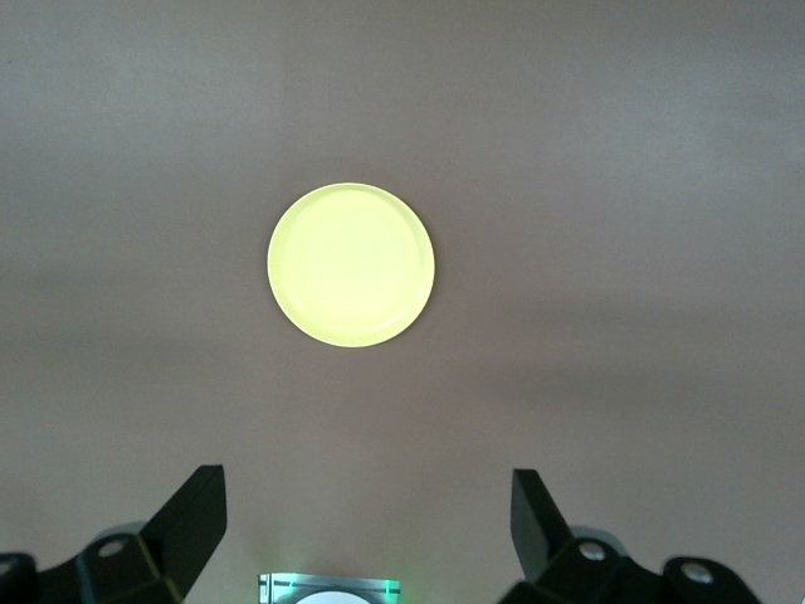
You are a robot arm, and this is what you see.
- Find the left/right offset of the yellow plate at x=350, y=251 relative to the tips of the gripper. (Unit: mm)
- Left 48 millimeters
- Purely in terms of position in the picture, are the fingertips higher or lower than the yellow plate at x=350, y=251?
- Lower
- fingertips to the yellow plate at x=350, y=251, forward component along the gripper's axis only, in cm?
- About 39.7 centimeters
